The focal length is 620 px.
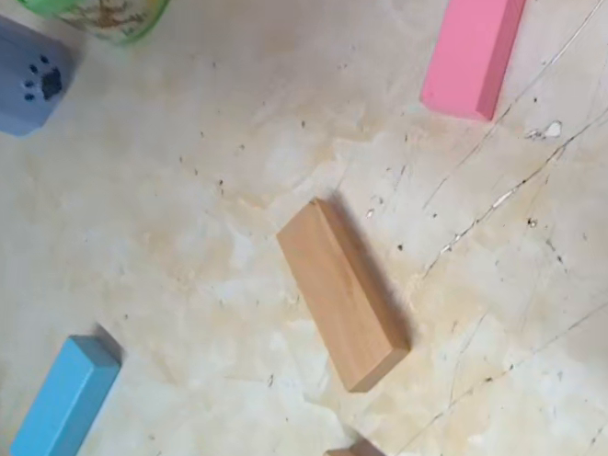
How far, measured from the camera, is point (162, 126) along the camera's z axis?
1.257 ft

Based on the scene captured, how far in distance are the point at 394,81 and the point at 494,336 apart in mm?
120

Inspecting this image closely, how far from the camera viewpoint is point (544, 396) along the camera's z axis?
0.211 m

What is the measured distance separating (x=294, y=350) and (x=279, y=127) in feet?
0.337

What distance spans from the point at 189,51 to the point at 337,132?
4.93 inches

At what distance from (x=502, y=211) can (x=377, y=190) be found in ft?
0.204

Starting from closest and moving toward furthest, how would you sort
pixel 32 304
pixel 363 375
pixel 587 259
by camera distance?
pixel 587 259
pixel 363 375
pixel 32 304

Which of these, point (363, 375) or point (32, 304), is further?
point (32, 304)

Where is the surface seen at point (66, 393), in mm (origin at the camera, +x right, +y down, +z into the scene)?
(-104, 71, 356)

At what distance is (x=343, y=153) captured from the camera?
0.965ft

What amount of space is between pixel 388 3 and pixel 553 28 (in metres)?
0.090

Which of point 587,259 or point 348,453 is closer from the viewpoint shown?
point 587,259

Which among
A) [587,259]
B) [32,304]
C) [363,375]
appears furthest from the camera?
[32,304]

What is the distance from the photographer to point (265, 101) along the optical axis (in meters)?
0.335

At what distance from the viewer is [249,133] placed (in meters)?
0.336

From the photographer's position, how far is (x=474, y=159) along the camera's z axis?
0.247 metres

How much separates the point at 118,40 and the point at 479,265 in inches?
10.95

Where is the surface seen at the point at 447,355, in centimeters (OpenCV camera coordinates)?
(5.6, 4.6, 23.9)

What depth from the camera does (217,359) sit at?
12.48 inches

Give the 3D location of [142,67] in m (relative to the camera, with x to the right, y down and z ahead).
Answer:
(-0.089, -0.091, 0.409)

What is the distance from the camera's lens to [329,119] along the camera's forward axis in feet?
0.997

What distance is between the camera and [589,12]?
0.224 metres

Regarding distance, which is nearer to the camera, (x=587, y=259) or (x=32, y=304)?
(x=587, y=259)
